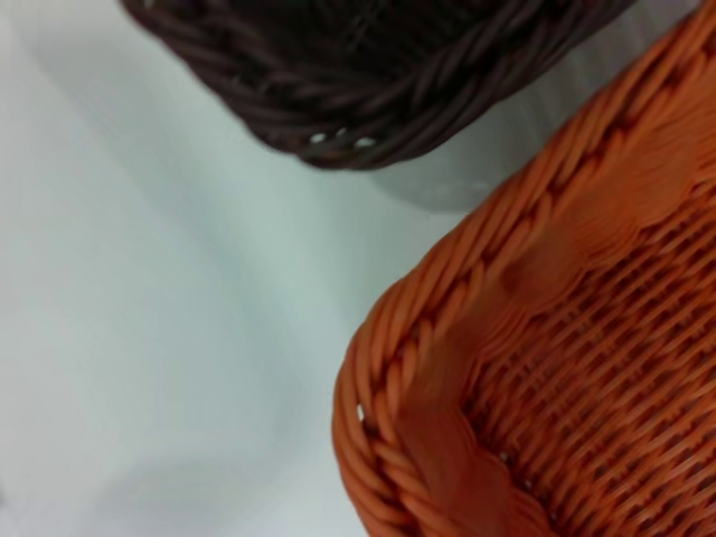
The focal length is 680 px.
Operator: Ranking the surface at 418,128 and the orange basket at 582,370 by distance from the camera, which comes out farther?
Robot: the orange basket at 582,370
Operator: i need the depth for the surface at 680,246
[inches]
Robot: 8.9 inches
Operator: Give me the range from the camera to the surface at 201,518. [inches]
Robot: 9.2 inches
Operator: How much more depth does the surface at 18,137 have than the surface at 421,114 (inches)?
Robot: 3.8 inches
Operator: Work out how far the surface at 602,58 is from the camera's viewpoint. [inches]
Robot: 9.5 inches
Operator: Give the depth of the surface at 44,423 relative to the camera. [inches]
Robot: 9.2 inches
